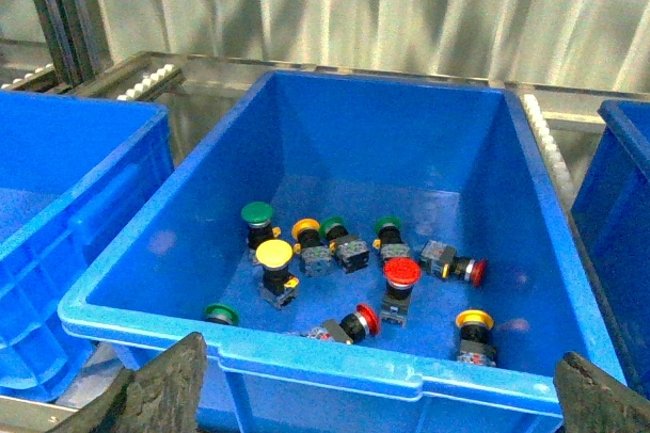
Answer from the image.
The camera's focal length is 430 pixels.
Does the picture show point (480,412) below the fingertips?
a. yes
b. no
a
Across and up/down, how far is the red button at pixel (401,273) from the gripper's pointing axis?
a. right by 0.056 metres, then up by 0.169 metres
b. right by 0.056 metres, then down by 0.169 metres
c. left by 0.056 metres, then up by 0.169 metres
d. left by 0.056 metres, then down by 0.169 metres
b
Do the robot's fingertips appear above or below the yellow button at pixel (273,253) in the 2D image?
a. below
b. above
a
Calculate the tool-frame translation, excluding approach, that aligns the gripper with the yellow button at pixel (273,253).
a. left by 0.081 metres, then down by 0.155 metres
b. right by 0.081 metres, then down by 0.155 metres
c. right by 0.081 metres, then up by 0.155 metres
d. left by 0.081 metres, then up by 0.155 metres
a
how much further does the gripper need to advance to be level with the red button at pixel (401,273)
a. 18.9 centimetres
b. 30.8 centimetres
b
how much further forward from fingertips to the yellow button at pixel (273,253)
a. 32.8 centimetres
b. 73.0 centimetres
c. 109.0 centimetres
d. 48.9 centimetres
a
